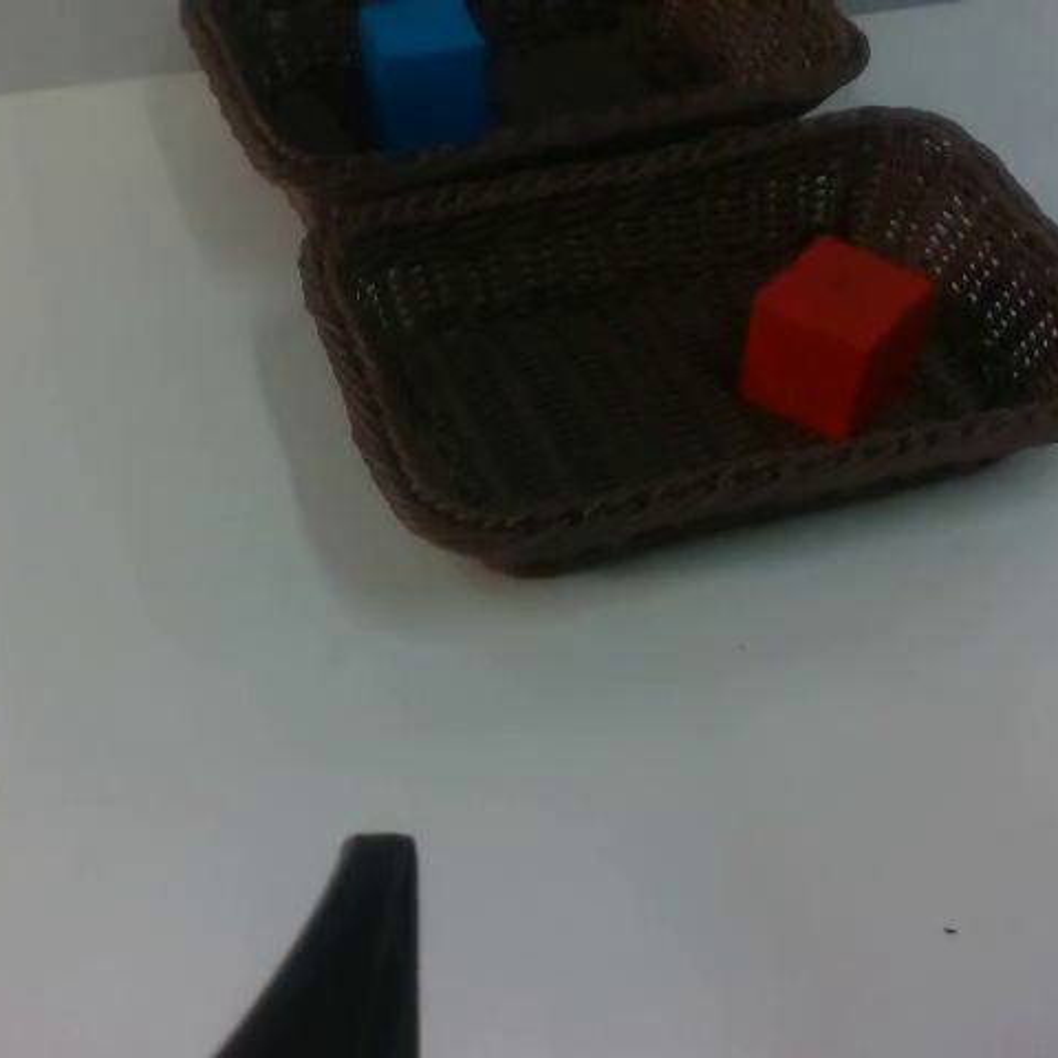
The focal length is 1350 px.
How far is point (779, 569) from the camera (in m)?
0.51
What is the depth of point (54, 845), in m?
0.44
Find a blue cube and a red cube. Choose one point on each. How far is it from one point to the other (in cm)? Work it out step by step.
Blue cube: at (419, 67), depth ≈ 62.1 cm
Red cube: at (836, 331), depth ≈ 50.1 cm
Difference in the image plane ≈ 20.7 cm
Depth difference = 62.1 - 50.1 = 12.0 cm
Total distance = √(difference in the image plane² + depth difference²) = √(20.7² + 12.0²) = 23.9 cm
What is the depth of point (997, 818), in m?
0.44
